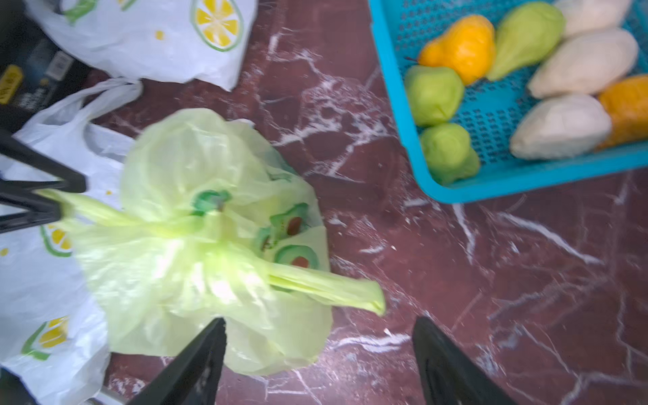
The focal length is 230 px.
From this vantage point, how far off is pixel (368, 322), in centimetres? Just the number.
30.0
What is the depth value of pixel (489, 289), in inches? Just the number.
11.6
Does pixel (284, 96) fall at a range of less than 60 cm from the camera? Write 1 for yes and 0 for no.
1
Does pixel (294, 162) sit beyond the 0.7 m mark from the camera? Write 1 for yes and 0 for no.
0
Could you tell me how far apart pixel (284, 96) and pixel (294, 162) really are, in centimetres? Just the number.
10.7
